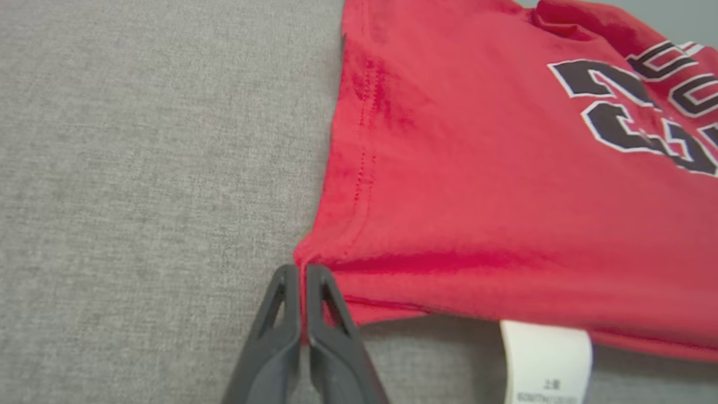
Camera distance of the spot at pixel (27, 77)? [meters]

Depth: 0.150 m.

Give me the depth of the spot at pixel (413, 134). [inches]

I'd say 6.8 in.

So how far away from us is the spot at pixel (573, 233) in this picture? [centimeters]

That's 15.4 cm.

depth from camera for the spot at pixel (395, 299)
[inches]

It's roughly 4.7 in from the lens.

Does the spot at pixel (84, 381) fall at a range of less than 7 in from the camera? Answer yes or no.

yes

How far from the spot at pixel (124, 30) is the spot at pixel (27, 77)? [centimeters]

They're about 5.6 cm apart.

